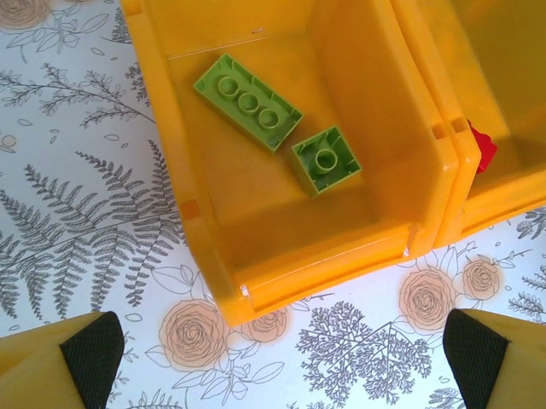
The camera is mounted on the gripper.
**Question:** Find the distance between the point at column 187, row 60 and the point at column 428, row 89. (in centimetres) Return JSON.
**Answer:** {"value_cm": 14.9}

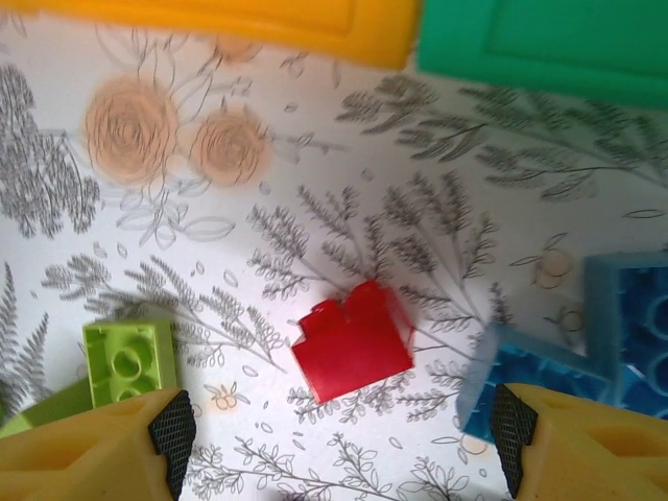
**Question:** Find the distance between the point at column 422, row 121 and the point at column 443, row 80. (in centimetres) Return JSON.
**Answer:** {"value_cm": 1.4}

